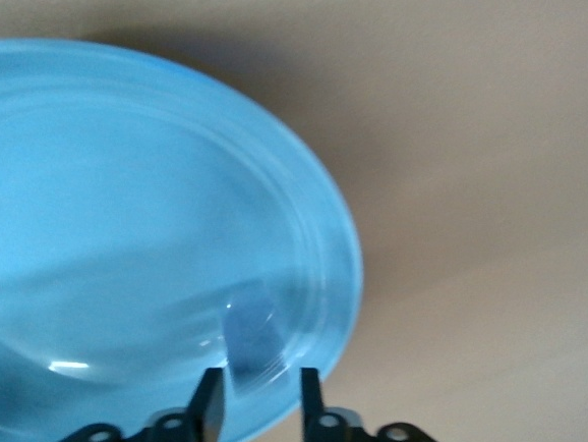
> Operator question: is the blue plate @ (111, 247) on the right of the gripper? True or false?
false
> Find how much the blue plate @ (111, 247) is above or below the end effector axis, per the wrist camera. Measure in meters.
up 0.060 m
